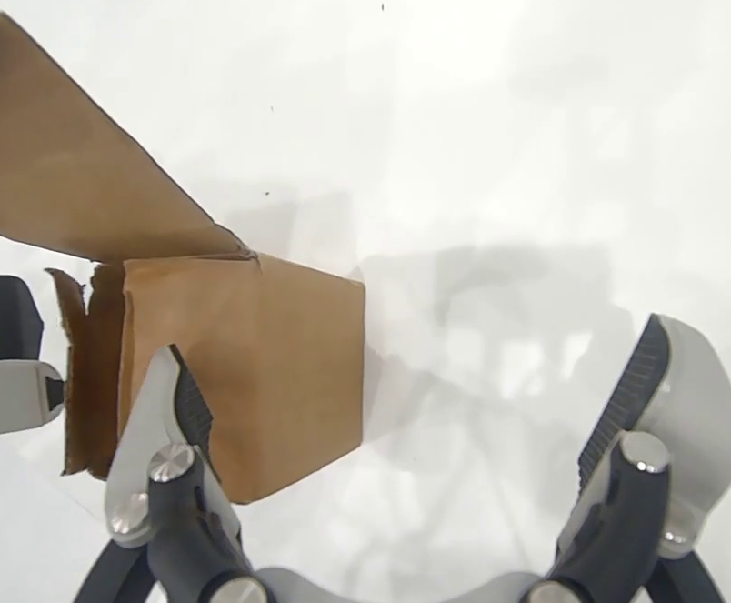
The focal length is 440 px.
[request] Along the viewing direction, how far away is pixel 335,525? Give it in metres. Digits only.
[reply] 0.210
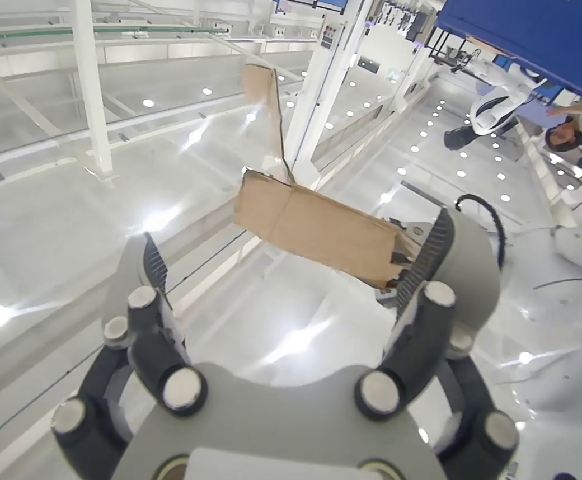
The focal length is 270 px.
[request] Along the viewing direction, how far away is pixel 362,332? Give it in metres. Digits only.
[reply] 3.885
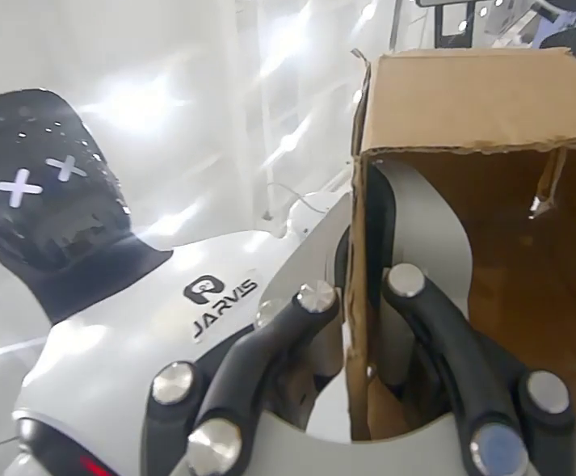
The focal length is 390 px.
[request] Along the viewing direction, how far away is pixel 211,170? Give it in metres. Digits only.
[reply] 4.422
